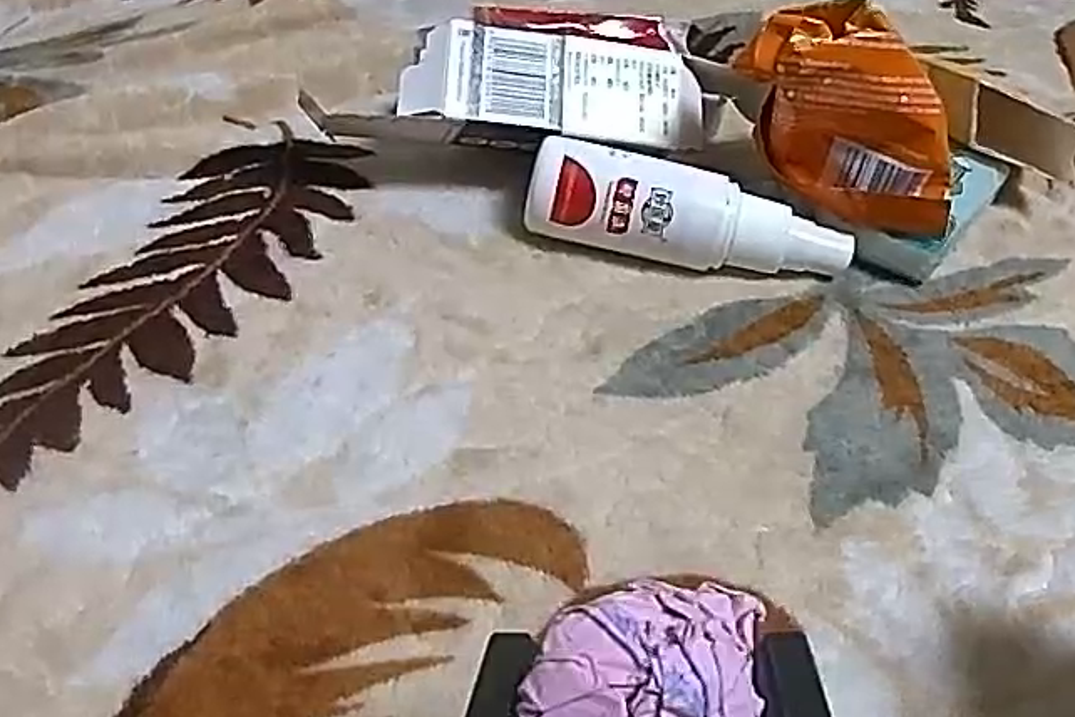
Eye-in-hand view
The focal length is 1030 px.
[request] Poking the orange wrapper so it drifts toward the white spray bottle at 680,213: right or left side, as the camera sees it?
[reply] Right.
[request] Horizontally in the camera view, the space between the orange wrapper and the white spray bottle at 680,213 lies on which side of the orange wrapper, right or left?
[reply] Left.
